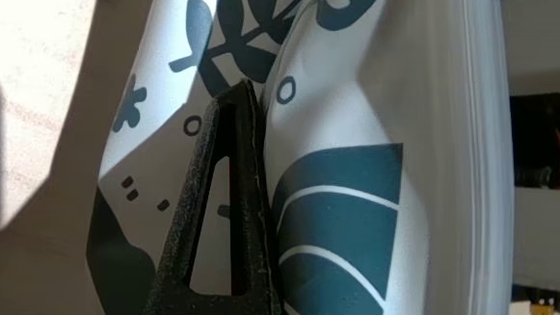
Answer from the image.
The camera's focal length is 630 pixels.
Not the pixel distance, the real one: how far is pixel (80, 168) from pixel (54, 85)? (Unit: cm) 2.4
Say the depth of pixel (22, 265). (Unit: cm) 16.4
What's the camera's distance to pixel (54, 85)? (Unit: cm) 16.7
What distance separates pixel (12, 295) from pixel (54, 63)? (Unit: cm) 6.4
